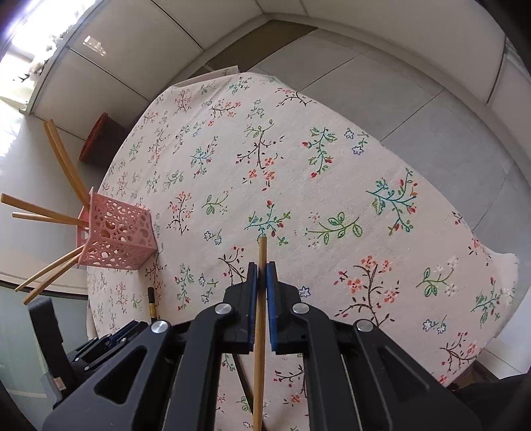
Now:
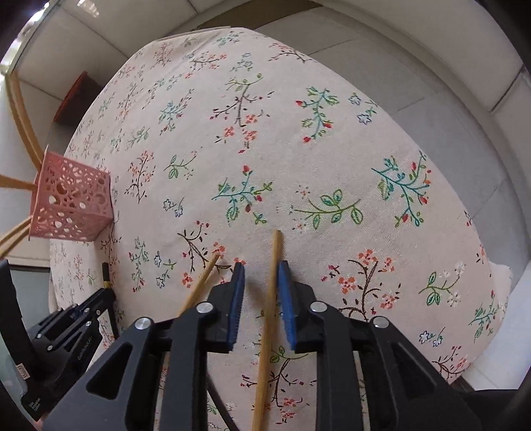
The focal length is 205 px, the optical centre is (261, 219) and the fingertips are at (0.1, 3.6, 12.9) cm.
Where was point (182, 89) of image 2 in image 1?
[207, 136]
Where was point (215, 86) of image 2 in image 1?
[236, 133]
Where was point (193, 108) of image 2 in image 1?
[219, 153]
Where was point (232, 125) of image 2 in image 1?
[254, 167]
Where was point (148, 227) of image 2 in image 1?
[191, 255]
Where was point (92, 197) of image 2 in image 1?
[137, 232]
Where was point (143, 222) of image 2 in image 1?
[187, 251]
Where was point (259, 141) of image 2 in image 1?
[277, 180]
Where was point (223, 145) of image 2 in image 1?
[249, 185]
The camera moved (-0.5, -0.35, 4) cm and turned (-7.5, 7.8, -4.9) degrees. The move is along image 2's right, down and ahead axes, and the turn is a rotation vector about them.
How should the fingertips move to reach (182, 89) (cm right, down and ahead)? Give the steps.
Same point in image 1: (207, 136)
Lens distortion: too large to triangulate
Depth ~ 18.4 cm
Right of the camera ~ -8.9 cm
Down from the camera ~ -14.6 cm
Offset = (right, down, depth) - fingertips = (-8.9, -14.6, 18.4) - (0.1, 3.6, 12.9) = (-9.0, -18.2, 5.5) cm
Between the fingers? no
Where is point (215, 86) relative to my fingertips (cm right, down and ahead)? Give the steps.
Same point in image 1: (236, 133)
Lens distortion: too large to triangulate
Depth ~ 16.8 cm
Right of the camera ~ -4.6 cm
Down from the camera ~ -13.2 cm
Offset = (right, down, depth) - fingertips = (-4.6, -13.2, 16.8) - (0.1, 3.6, 12.9) = (-4.7, -16.8, 3.9) cm
Between the fingers? no
